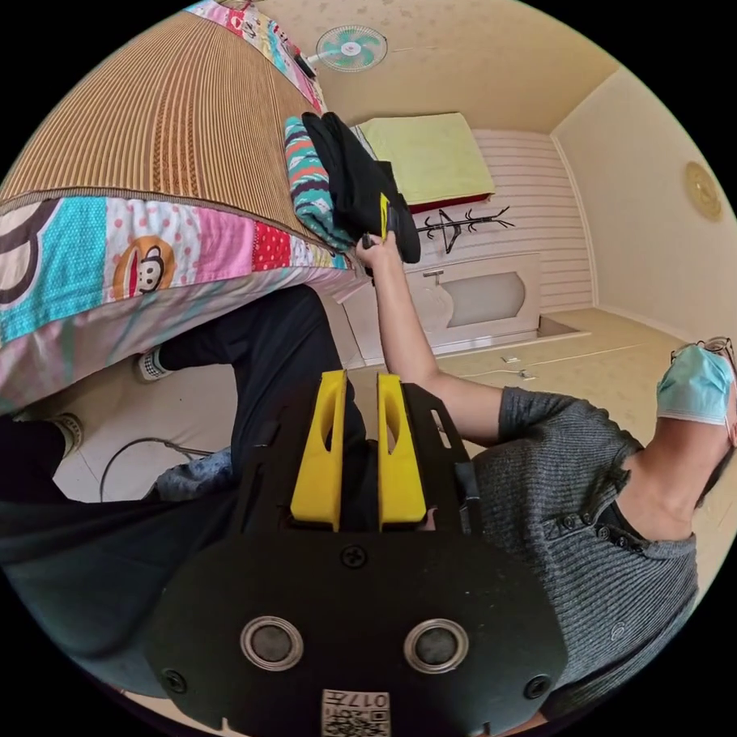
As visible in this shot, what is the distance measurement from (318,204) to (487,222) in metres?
2.056

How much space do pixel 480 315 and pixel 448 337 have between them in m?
0.412

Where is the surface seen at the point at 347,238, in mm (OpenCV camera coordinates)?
(-59, -365, 583)

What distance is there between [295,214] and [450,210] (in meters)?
1.948

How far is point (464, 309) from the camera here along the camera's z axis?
2141mm

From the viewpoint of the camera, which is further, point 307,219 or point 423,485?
point 307,219

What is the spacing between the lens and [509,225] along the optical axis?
170.1cm

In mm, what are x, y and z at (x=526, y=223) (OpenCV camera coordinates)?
(1539, -1430, 1666)

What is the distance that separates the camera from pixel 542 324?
2144 millimetres

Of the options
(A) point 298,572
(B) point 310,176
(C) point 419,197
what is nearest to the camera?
(A) point 298,572

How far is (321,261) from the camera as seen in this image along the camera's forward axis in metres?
0.527

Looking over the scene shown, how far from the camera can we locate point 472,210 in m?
1.694

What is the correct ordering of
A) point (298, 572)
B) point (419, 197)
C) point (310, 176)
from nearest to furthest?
point (298, 572) → point (310, 176) → point (419, 197)

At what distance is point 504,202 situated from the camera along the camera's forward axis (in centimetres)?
160.1

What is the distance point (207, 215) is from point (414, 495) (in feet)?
1.050

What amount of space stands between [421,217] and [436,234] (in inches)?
8.10

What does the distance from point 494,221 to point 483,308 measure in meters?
0.880

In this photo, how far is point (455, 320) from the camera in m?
2.208

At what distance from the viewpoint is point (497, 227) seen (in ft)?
5.678

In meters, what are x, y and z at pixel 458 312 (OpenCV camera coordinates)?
(0.904, -0.568, 2.158)

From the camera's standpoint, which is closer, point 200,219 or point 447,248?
point 200,219

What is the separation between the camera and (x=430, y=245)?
6.226 ft

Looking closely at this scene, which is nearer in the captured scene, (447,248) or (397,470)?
(397,470)
